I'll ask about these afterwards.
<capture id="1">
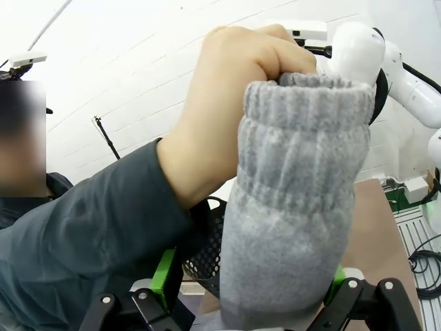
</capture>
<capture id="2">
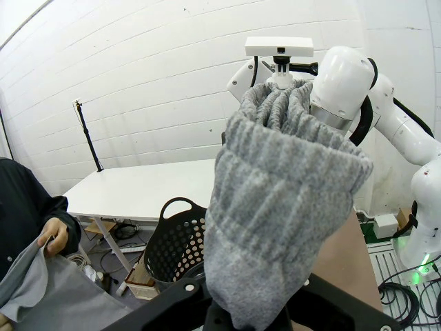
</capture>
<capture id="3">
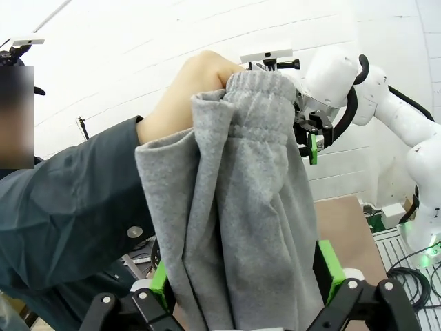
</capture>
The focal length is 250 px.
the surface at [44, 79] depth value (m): 1.86
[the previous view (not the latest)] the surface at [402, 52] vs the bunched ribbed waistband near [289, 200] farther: surface at [402, 52]
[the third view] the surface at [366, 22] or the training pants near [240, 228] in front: training pants near [240, 228]
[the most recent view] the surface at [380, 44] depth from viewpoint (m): 1.27
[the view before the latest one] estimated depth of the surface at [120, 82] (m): 1.74
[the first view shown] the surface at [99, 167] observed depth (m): 2.32
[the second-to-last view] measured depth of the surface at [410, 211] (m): 1.39
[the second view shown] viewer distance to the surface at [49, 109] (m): 1.97
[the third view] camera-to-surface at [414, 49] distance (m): 1.21
